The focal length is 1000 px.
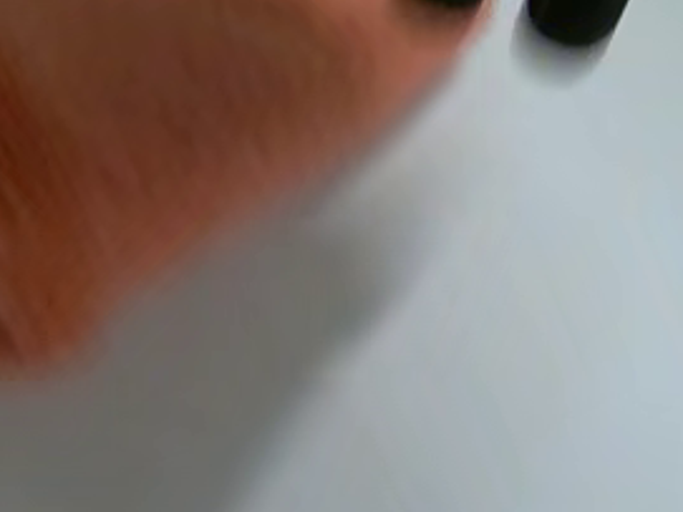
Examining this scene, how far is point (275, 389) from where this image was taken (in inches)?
7.08

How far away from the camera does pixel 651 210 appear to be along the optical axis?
30.7cm

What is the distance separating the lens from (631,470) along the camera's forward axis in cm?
22.7

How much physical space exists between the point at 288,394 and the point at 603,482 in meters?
0.076

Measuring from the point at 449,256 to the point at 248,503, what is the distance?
0.301 ft

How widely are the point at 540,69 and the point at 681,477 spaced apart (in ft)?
0.456

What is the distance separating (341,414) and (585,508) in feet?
0.189

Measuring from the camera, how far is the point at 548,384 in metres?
0.228

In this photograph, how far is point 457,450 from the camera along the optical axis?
7.81 inches

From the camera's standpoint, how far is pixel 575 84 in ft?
1.085

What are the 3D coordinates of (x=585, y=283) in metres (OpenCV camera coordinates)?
(0.060, 0.006, 0.261)

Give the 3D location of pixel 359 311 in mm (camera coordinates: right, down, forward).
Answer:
(3, 11, 205)

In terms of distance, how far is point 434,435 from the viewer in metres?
0.197

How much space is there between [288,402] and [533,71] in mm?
176

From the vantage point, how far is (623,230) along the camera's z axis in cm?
28.9

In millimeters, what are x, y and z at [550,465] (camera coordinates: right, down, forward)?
(41, 42, 212)

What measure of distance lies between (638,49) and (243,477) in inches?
10.89

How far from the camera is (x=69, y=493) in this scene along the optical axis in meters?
0.145
